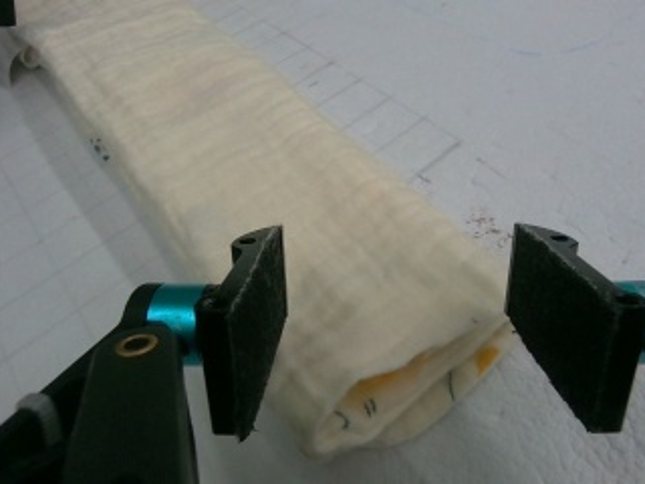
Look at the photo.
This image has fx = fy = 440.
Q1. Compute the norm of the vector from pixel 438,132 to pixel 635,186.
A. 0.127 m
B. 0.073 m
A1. B

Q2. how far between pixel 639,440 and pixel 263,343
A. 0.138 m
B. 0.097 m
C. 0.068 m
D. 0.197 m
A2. B

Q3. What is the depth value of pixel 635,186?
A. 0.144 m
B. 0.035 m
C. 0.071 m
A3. A

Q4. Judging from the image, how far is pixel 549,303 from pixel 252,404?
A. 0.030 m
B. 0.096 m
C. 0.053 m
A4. C

